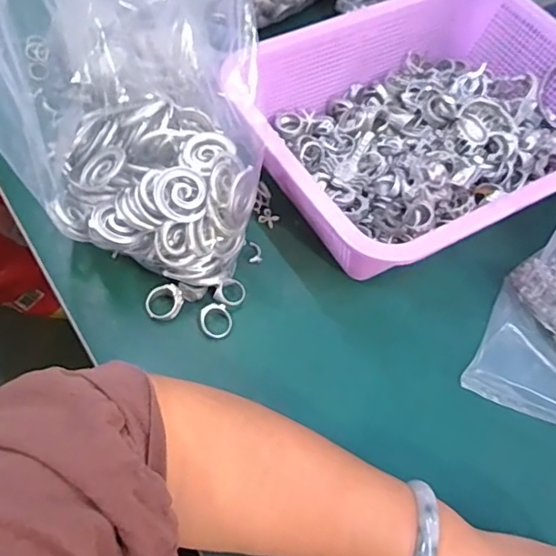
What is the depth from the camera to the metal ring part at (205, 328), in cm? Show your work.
Edge pixels: (216, 303), (216, 340)
True size parallel to the image plane ≈ 2.7 cm
Size in the image = 340 − 303 = 37 px
Focal length ≈ 550 px
Distance from the camera = focal length × true size ÷ size in the image = 550 × 2.7 ÷ 37 = 40.1 cm
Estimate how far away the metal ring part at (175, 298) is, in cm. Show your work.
Edge pixels: (144, 302), (184, 302)
True size parallel to the image plane ≈ 2.9 cm
Size in the image = 184 − 144 = 40 px
Distance from the camera = focal length × true size ÷ size in the image = 550 × 2.9 ÷ 40 = 39.9 cm
